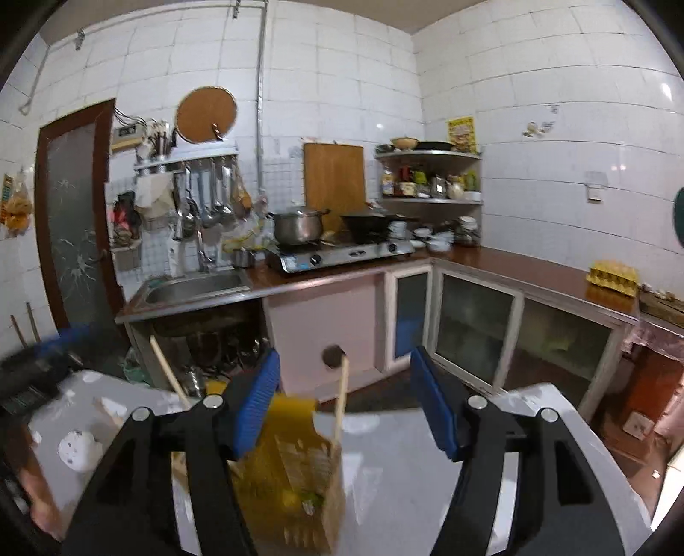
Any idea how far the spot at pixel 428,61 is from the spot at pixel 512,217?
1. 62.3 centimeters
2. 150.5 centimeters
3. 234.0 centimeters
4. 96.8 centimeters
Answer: 2. 150.5 centimeters
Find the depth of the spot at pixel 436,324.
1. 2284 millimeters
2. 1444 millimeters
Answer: 2. 1444 millimeters
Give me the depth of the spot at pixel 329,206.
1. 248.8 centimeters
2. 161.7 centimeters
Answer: 2. 161.7 centimeters
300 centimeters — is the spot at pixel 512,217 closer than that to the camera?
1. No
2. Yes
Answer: 2. Yes
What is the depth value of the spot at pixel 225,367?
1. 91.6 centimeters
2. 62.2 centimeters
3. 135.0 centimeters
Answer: 3. 135.0 centimeters
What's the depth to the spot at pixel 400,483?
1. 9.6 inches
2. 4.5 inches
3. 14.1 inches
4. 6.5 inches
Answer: 1. 9.6 inches
